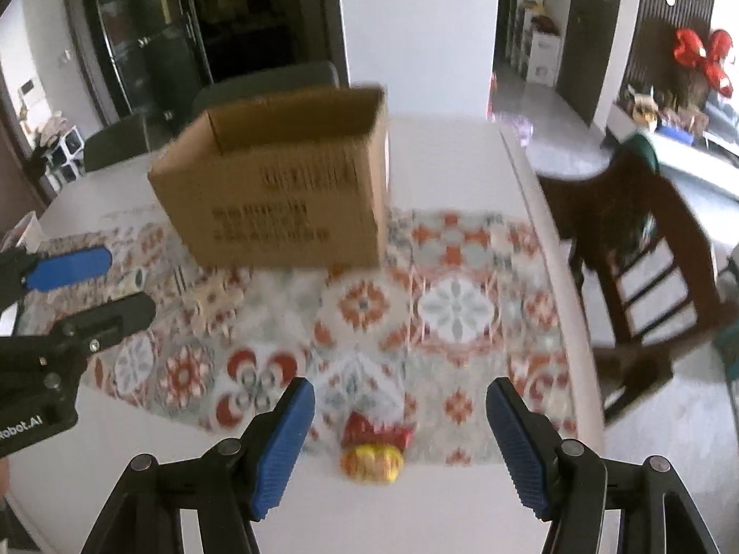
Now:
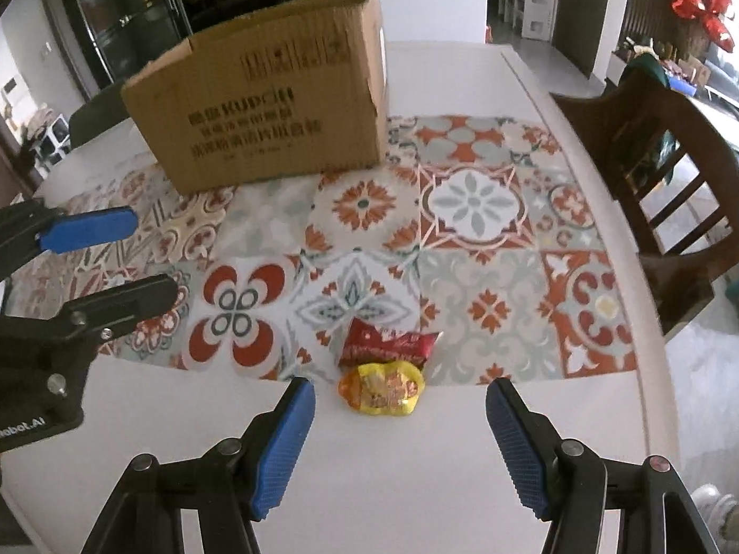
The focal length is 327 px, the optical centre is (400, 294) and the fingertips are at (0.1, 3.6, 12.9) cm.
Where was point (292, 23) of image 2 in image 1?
[307, 150]
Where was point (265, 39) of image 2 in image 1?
[283, 160]
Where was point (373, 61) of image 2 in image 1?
[377, 185]
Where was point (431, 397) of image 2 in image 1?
[408, 472]
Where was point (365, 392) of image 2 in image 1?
[359, 467]
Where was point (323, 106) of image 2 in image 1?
[332, 219]
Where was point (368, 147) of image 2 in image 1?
[370, 253]
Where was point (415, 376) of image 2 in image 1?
[397, 456]
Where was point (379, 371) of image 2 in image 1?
[370, 451]
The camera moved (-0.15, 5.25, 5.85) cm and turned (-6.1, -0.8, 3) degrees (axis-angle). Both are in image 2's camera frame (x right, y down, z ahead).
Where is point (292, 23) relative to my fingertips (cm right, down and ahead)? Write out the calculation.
In image 1: (307, 150)
Lens distortion: too large to triangulate
Depth by eye ≈ 15.3 cm
Right of the camera ≈ -7.3 cm
Down from the camera ≈ -18.2 cm
From the fingertips = (right, down, depth) - fingertips = (-7.3, -18.2, 15.3) - (0.1, 3.6, 12.9) = (-7.4, -21.8, 2.4) cm
Would the fingertips close on that exact spot? no
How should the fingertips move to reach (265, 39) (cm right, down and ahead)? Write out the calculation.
In image 1: (283, 160)
Lens distortion: too large to triangulate
Depth by eye ≈ 16.0 cm
Right of the camera ≈ -9.4 cm
Down from the camera ≈ -17.7 cm
From the fingertips = (right, down, depth) - fingertips = (-9.4, -17.7, 16.0) - (0.1, 3.6, 12.9) = (-9.5, -21.3, 3.1) cm
Would the fingertips close on that exact spot? no
